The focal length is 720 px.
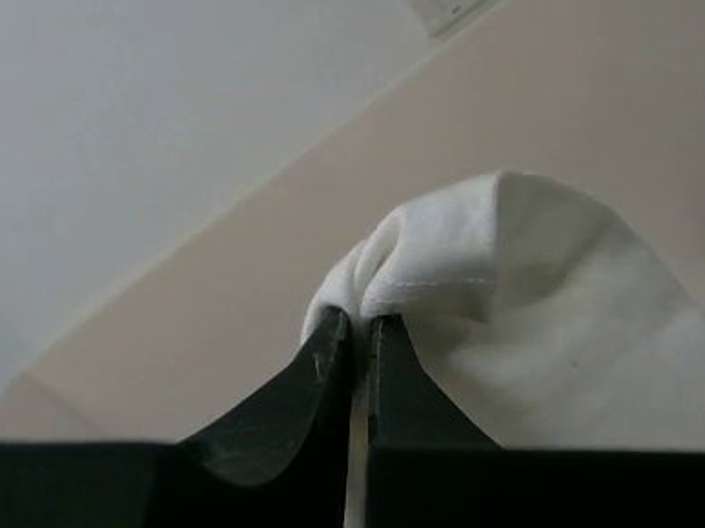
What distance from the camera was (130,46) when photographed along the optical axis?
0.85m

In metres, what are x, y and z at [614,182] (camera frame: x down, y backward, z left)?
(-0.094, -0.806, -0.303)

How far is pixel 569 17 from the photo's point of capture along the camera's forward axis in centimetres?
71.3

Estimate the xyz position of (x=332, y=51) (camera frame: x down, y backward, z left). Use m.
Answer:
(-0.244, -0.812, 0.022)

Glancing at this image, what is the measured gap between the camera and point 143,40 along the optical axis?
84.2 centimetres

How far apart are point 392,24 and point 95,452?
80.1 centimetres

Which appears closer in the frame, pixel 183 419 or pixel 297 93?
pixel 297 93

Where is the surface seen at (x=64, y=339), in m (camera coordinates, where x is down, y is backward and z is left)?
(0.110, -1.084, 0.423)

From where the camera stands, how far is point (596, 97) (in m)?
0.75

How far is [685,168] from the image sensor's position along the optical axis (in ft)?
2.56

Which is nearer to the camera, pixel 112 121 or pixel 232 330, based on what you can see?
pixel 112 121

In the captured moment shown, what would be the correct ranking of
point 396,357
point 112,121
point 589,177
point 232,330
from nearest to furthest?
1. point 396,357
2. point 589,177
3. point 112,121
4. point 232,330

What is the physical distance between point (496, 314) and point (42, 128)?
2.966 ft

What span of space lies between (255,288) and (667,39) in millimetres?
587

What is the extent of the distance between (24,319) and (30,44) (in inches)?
17.01

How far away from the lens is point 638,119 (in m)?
0.76

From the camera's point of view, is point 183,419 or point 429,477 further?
point 183,419

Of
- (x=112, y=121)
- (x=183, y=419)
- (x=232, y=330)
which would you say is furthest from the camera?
(x=183, y=419)

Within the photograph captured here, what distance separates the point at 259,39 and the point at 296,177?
167 mm

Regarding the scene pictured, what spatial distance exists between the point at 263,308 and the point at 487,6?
19.31 inches

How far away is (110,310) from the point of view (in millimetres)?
1037

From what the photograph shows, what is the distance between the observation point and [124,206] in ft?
3.18

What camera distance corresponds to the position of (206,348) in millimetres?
1045
